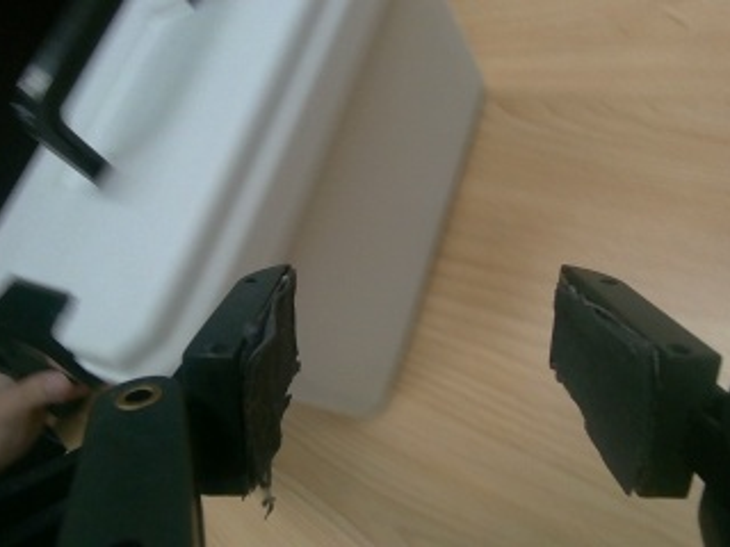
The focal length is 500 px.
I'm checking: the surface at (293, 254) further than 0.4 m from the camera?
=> no
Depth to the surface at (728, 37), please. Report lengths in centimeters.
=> 22.9
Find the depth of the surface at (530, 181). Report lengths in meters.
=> 0.260
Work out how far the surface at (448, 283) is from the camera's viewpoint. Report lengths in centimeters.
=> 26.4
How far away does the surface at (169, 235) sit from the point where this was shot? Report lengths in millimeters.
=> 164
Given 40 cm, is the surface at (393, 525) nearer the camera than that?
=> yes
